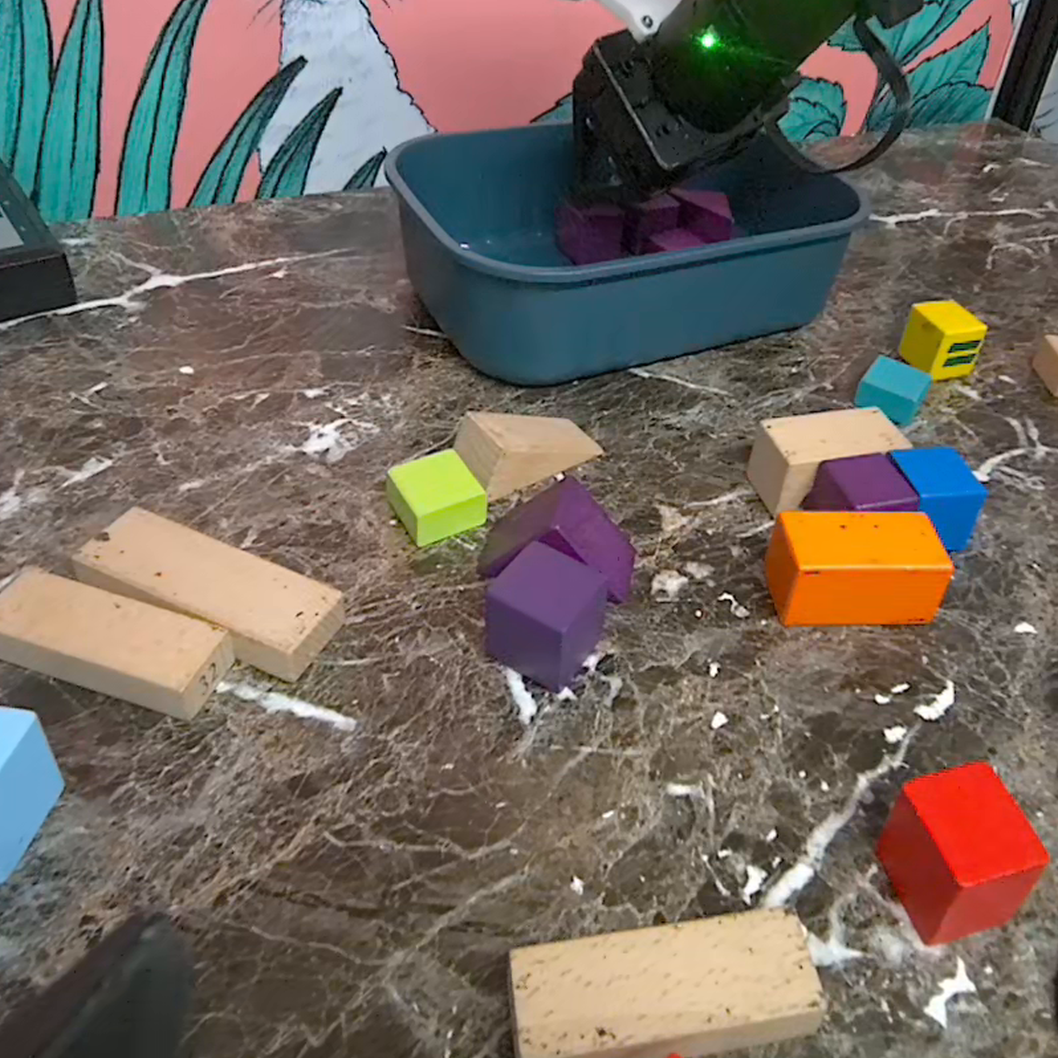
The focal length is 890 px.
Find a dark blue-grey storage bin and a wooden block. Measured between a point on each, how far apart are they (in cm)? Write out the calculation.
Dark blue-grey storage bin: at (537, 318), depth ≈ 40.5 cm
Wooden block: at (696, 987), depth ≈ 21.4 cm
Difference in the image plane ≈ 18.4 cm
Depth difference = 40.5 - 21.4 = 19.1 cm
Distance = √(difference in the image plane² + depth difference²) = √(18.4² + 19.1²) = 26.5 cm
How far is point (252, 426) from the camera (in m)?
0.38
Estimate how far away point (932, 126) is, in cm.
83.0
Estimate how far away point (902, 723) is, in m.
0.30
